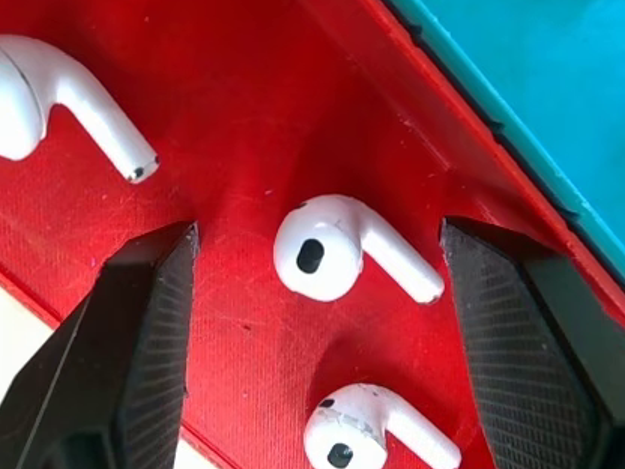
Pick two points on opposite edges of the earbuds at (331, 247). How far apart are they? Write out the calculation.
True size ~ 2.7 cm
Endpoints: (274, 247), (413, 249)
Size in the image = sqrt((413 - 274)**2 + (249 - 247)**2) = 139 px
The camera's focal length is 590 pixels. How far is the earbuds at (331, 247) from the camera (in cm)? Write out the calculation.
Depth = focal length * true size / size in the image = 590 * 2.7 / 139 = 11.5 cm
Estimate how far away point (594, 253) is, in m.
0.085
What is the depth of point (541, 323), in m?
0.070
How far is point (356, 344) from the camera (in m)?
0.124
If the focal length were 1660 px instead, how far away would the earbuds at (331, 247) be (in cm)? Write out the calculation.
Depth = focal length * true size / size in the image = 1660 * 2.7 / 139 = 32.2 cm
